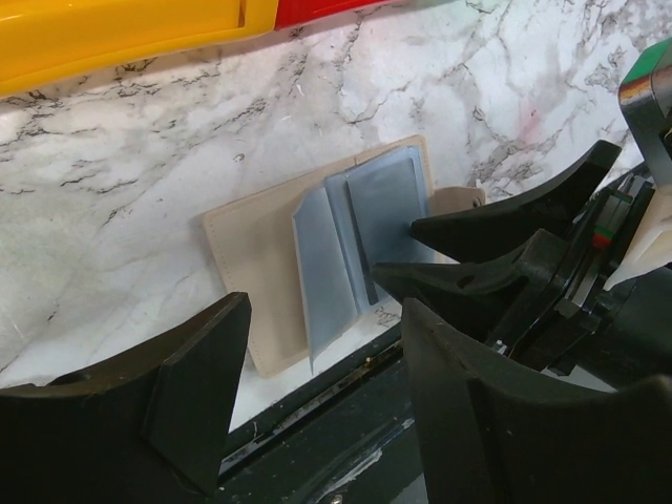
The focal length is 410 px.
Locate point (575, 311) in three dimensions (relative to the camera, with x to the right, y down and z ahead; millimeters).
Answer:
(82, 19, 141)

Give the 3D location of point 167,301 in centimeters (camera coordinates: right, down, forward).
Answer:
(-8.8, 2.3, 20.9)

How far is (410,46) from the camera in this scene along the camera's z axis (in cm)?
25.6

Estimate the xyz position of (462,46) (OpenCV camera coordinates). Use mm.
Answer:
(85, -144, 280)

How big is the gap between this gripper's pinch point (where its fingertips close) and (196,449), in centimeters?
6.3

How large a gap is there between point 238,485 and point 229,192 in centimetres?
18.6

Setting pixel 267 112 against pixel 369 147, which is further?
pixel 369 147

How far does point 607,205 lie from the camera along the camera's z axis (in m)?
0.157

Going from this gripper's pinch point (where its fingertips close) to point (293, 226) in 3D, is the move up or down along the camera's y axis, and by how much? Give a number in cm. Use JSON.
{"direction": "up", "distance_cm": 3.6}

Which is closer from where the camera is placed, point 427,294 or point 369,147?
point 427,294

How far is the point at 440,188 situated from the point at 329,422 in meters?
0.186

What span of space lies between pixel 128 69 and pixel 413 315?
0.525 feet

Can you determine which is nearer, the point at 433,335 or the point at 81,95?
the point at 433,335

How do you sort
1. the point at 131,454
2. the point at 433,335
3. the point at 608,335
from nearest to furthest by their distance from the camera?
the point at 131,454 → the point at 433,335 → the point at 608,335

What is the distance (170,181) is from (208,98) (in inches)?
1.74

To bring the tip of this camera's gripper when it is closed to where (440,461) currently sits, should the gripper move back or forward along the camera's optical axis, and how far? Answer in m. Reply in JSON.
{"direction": "back", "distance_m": 0.053}

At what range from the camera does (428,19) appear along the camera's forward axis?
0.851ft

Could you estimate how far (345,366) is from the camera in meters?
0.296

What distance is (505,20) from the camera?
29.7 centimetres

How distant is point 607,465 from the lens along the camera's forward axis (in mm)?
42

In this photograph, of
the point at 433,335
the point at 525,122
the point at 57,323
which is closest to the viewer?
the point at 433,335

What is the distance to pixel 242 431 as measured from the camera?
0.254 m

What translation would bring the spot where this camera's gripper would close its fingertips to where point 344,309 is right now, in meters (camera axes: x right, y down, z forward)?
(0.010, 0.014, 0.111)

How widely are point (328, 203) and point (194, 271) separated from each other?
0.274ft

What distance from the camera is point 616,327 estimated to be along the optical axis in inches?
6.40

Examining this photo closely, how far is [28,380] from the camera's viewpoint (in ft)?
0.601

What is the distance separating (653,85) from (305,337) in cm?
20.9
